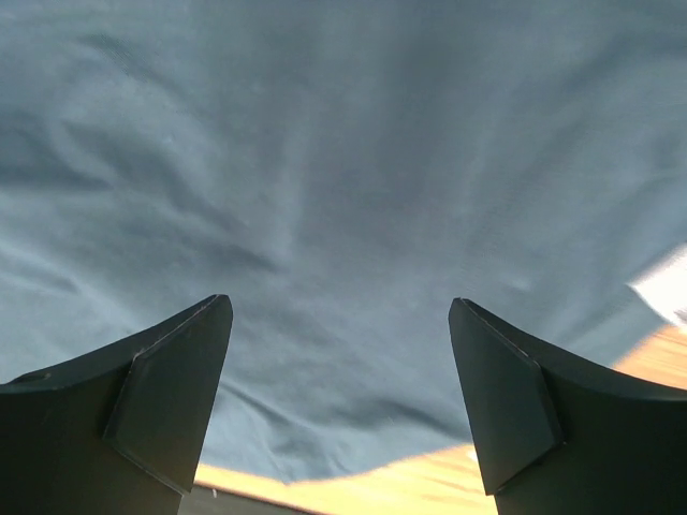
the white tag left or right of hand	right
